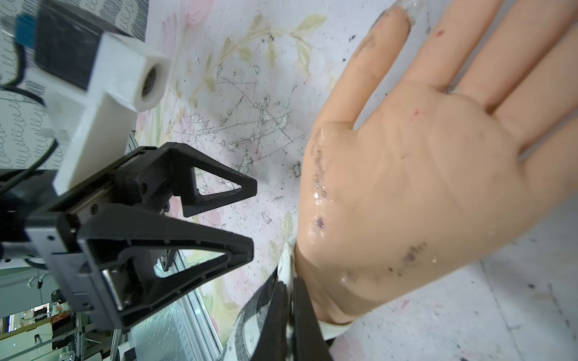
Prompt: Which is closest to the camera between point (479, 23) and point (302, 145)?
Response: Point (479, 23).

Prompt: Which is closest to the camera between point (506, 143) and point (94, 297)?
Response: Point (506, 143).

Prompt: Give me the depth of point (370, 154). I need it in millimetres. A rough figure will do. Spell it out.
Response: Eighty-three millimetres.

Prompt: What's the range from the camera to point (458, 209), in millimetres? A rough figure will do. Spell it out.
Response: Seventy-two millimetres.

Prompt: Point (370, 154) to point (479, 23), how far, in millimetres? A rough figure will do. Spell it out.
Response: Fifty-three millimetres.

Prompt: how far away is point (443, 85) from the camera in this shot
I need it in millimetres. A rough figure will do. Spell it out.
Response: Seventy-five millimetres.

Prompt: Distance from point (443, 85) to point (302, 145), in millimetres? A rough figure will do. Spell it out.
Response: One hundred twelve millimetres.

